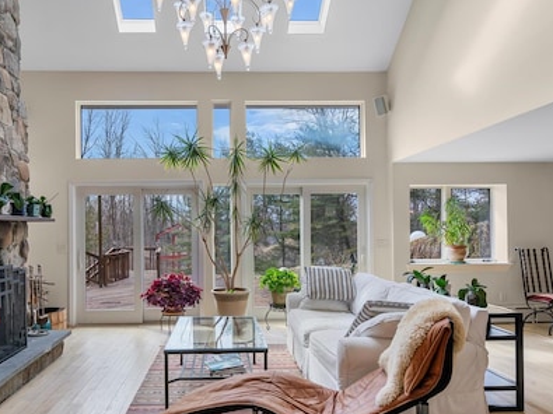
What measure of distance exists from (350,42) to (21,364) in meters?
5.19

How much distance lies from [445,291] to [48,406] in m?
3.34

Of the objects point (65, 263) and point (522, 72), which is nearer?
point (522, 72)

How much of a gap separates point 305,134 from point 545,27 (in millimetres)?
3274

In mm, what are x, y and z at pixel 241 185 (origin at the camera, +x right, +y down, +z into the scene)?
(-490, -288, 6101)

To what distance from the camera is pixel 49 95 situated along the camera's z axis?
19.1 feet

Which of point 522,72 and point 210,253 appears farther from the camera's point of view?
point 210,253

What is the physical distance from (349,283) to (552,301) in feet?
8.73

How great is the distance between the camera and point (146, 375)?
3790mm

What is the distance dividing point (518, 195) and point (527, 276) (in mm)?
1090

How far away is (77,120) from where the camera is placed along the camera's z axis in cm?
593

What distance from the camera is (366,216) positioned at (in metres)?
6.45

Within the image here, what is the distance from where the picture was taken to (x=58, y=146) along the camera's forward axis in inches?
229

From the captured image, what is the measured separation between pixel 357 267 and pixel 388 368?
4.20 meters

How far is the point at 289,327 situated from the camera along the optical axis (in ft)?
15.1

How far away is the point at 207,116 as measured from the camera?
20.1 ft

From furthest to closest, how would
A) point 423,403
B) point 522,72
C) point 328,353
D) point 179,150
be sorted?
point 179,150
point 522,72
point 328,353
point 423,403

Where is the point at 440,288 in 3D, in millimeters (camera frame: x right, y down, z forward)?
(1394, 714, 4038)

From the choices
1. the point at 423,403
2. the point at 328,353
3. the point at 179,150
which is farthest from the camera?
the point at 179,150

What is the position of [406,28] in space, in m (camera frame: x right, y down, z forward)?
(1.55, -2.16, 5.82)

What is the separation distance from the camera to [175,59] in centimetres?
586

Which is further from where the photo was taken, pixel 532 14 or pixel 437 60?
pixel 437 60

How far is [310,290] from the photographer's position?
15.3 feet
